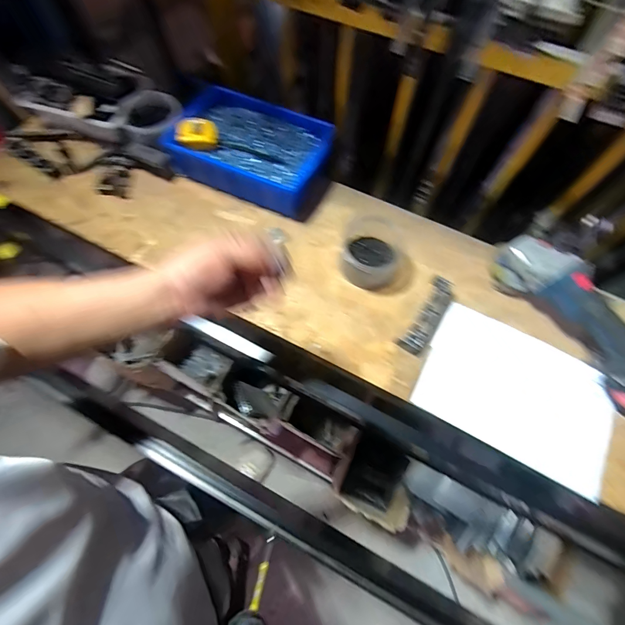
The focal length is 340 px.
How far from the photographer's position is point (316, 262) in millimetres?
667

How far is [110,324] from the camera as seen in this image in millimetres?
336

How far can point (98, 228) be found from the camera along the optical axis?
69.7cm

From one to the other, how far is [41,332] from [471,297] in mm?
653

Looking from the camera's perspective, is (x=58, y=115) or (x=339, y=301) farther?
(x=58, y=115)

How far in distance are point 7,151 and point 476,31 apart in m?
0.975

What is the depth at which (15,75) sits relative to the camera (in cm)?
73.5

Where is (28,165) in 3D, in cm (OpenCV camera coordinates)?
(-62.8, -32.6, 74.3)

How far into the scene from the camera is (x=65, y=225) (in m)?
0.690

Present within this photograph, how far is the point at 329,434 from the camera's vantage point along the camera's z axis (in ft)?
4.159

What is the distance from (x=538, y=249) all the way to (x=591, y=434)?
1.035 ft

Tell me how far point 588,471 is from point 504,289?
32.4cm

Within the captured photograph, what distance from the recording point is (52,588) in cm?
22.4

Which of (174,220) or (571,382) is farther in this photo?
(174,220)

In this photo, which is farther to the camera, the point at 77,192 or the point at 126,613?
the point at 77,192

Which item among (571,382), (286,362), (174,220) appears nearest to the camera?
(571,382)

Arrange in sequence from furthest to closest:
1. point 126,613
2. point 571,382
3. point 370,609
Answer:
1. point 370,609
2. point 571,382
3. point 126,613

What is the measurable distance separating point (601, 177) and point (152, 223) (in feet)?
3.041

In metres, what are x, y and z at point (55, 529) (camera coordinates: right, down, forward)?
(-0.190, 0.160, 0.248)

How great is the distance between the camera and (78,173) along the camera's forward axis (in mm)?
751

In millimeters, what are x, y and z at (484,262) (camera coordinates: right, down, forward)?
(341, -99, 667)

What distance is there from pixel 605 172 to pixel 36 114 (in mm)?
1274

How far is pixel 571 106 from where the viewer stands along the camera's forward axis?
0.556 metres
